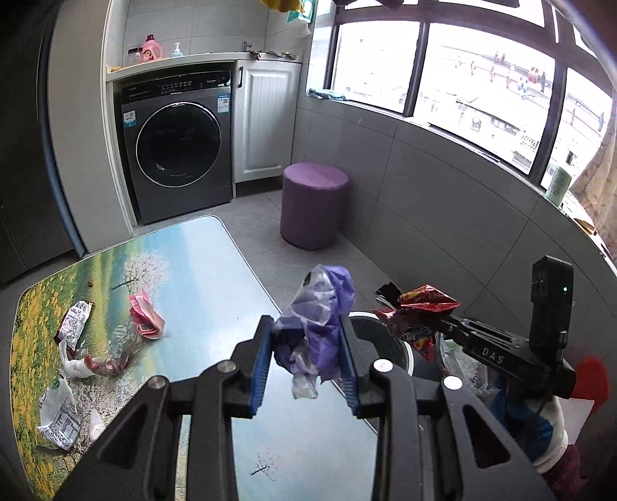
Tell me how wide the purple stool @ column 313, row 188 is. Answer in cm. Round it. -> 29 centimeters
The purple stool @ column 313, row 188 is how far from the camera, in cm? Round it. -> 95 centimeters
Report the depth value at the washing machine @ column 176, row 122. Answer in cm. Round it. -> 92 centimeters
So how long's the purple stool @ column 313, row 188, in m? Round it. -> 0.43 meters
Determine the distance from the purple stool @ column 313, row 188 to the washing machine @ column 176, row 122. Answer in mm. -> 793 millimeters
